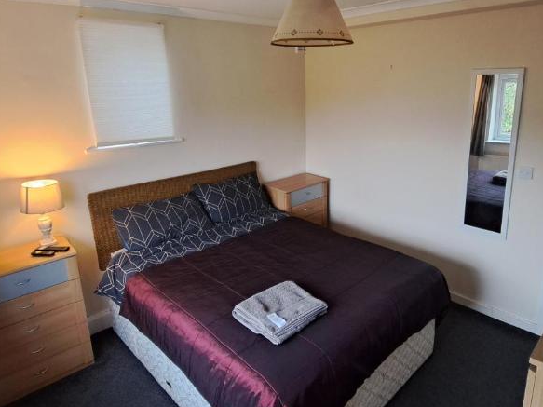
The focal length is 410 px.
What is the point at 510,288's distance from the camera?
2.90 m

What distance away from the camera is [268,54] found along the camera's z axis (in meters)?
3.80

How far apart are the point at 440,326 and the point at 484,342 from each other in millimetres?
328

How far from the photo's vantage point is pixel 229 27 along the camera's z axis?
3503 mm

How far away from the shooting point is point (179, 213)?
3.26 m

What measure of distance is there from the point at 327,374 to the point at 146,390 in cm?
134

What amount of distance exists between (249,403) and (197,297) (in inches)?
29.5

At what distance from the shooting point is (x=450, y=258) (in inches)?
128

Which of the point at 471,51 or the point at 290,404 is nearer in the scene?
the point at 290,404

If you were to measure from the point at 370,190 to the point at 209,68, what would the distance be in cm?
180

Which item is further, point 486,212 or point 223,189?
point 223,189

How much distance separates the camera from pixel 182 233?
322 centimetres

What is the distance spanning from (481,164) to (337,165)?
1.49m

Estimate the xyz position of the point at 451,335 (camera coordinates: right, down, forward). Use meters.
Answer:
(1.33, 0.96, 2.92)

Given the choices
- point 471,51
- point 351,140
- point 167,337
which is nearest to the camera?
point 167,337

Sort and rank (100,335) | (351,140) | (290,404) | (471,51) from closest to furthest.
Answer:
(290,404), (471,51), (100,335), (351,140)

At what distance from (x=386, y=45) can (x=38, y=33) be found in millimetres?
2495

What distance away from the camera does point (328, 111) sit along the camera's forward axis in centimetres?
399

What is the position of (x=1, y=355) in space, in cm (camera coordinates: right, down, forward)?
(-149, 84, 259)

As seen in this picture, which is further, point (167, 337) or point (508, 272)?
point (508, 272)

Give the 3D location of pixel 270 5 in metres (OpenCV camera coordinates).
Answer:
(0.01, -1.52, 3.04)

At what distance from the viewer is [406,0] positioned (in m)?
2.78

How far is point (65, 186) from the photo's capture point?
9.80 feet
